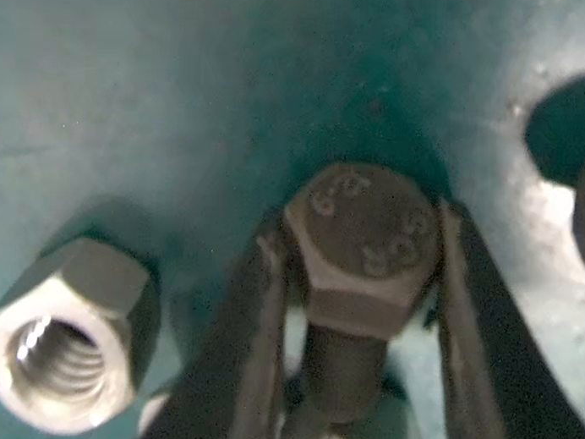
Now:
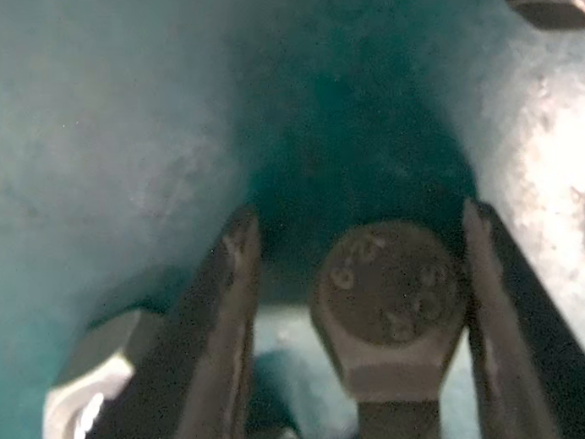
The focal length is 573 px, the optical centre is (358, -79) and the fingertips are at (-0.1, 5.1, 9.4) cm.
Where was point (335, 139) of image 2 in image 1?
[268, 56]
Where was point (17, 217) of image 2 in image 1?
out of view
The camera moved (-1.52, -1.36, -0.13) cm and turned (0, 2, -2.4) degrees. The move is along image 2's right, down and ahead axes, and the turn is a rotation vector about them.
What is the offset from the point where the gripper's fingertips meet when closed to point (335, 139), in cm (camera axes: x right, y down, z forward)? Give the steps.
Match in image 1: (268, 56)
Lens distortion: small
With the camera's turn undone = (268, 56) rotated by (0, -2, 2.4) degrees = (242, 53)
Shift in x = 242 − 335 = -93 px
Pixels from centre = 242 − 358 = -116 px
Depth = (focal length × move right − pixels from centre × move ahead) / shift = (573 × (-1.52) − (-116) × (-0.13)) / (-93) = (-870.96 − 15.08) / (-93) = -886.04 / (-93) = 9.5 cm
Right of the camera ≈ -0.4 cm
Down from the camera ≈ 3.4 cm
Offset = (right, down, depth) − fingertips = (-0.4, 3.4, 9.5) − (-0.1, 5.1, 9.4) = (-0.3, -1.7, 0.1) cm
Between the fingers? maybe
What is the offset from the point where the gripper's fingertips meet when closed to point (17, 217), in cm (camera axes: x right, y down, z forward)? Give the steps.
Match in image 1: out of view, so can't triangulate
Depth by eye ≈ 9.9 cm
Right of the camera ≈ -5.9 cm
Down from the camera ≈ 4.8 cm
Offset = (right, down, depth) − fingertips = (-5.9, 4.8, 9.9) − (-0.1, 5.1, 9.4) = (-5.8, -0.3, 0.5) cm
Between the fingers? no
